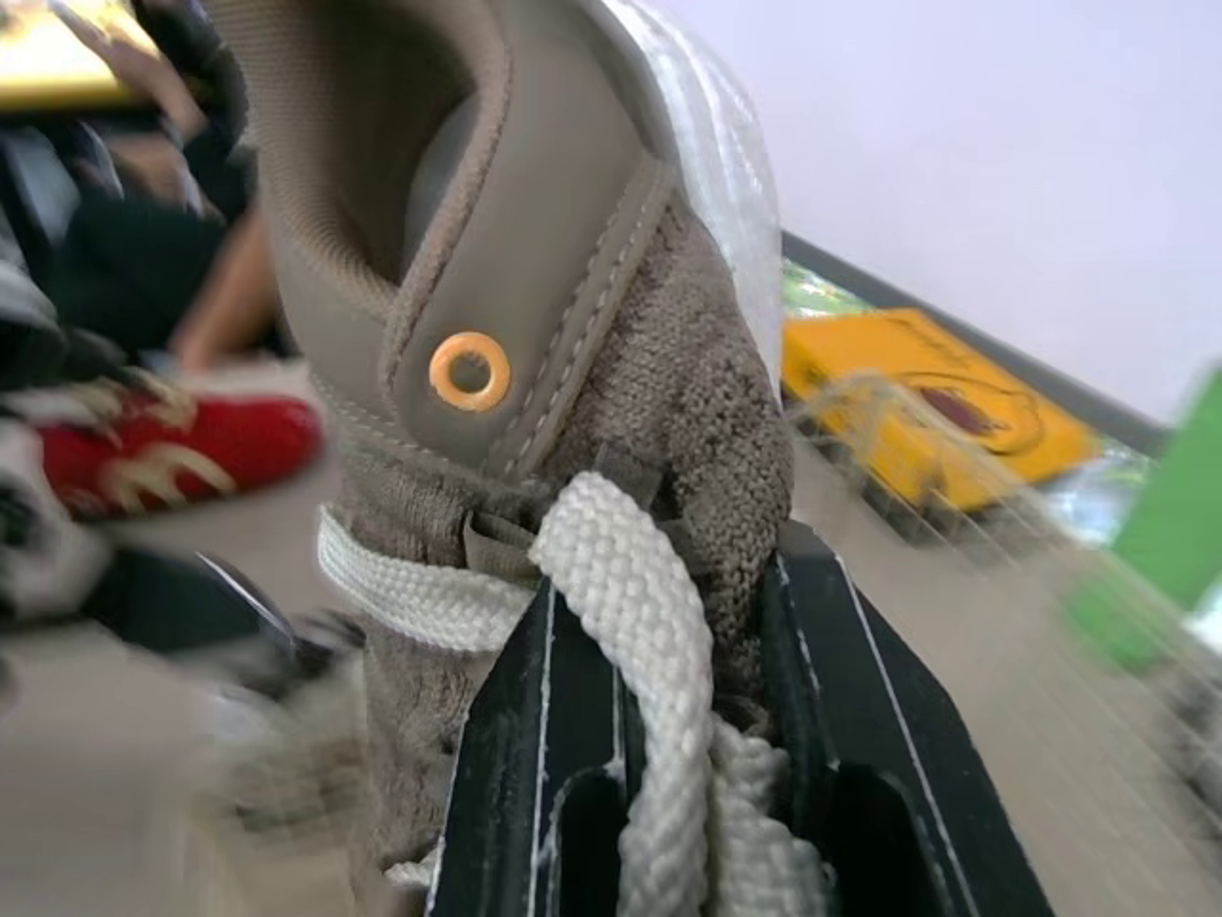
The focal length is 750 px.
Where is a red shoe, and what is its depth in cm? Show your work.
Location: (167, 447)
Opposite edges: (175, 391), (183, 505)
Size in the image = √((183 − 175)² + (505 − 391)²) = 114 px
Actual size ≈ 7.3 cm
Depth = focal length × actual size / size in the image = 750 × 7.3 / 114 = 48.0 cm
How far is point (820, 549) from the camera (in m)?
0.078
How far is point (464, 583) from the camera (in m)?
0.090
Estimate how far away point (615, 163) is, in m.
0.081
